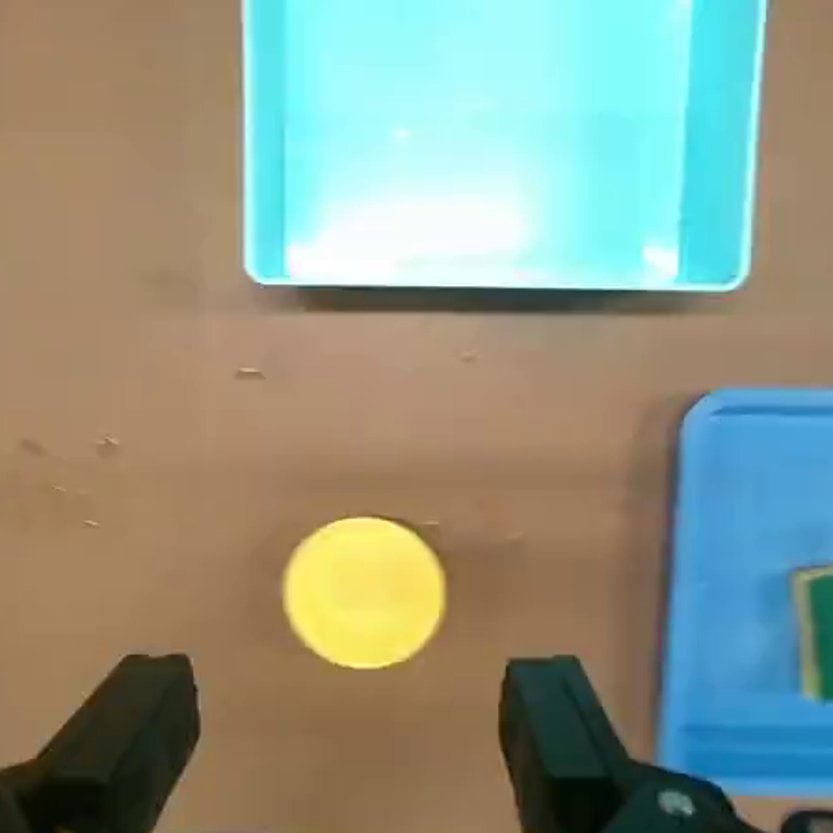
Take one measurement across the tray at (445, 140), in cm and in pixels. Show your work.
Physical span ~ 32.8 cm
Edge pixels: (244, 141), (753, 141)
Span in pixels = 753 - 244 = 509 px
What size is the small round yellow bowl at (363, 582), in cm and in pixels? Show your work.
Physical span ~ 12.2 cm
Edge pixels: (285, 593), (445, 593)
Span in pixels = 445 - 285 = 160 px
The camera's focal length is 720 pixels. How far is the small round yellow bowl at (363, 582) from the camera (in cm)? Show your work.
Depth = focal length * physical span / span in pixels = 720 * 12.2 / 160 = 54.9 cm
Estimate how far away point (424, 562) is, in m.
0.55
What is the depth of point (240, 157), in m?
0.55
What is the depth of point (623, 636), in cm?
59.6
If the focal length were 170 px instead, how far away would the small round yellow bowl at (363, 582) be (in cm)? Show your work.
Depth = focal length * physical span / span in pixels = 170 * 12.2 / 160 = 13.0 cm
